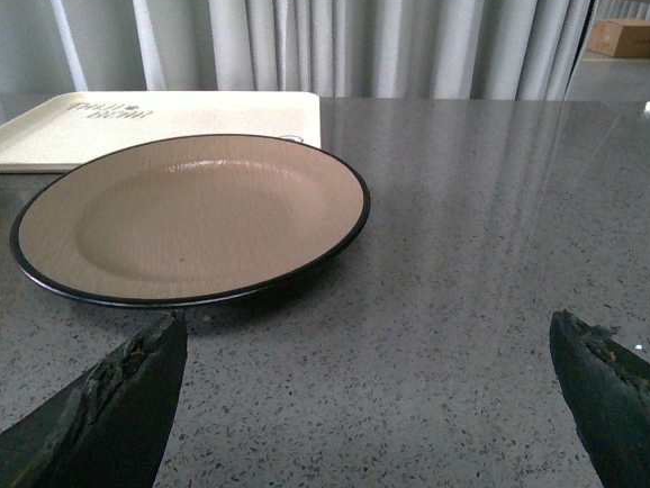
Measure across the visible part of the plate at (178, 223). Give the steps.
Real size ~ 21.4 cm
Edge pixels: (10, 243), (369, 198)
Size in pixels = sqrt((369 - 10)**2 + (243 - 198)**2) = 362 px
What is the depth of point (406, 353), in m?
0.245
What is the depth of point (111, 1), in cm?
67.7
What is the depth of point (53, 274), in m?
0.230
